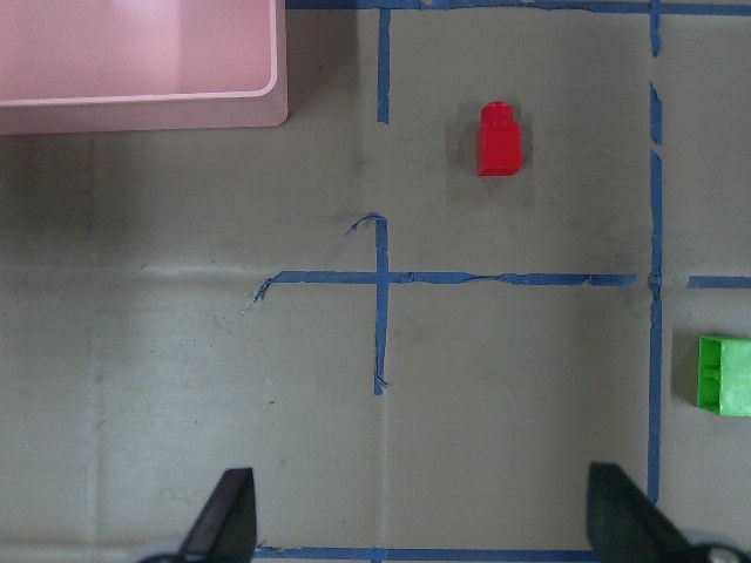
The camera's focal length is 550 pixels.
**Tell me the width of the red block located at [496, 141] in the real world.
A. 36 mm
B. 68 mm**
A.

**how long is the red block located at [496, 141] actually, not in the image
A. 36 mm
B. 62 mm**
B.

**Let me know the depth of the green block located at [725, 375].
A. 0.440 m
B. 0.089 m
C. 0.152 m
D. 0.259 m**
A.

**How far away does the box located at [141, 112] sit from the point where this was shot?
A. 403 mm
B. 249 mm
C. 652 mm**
A.

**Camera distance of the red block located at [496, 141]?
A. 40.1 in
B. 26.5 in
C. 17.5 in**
C.

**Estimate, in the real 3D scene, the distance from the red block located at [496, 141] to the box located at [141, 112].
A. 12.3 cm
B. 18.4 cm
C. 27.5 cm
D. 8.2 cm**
C.

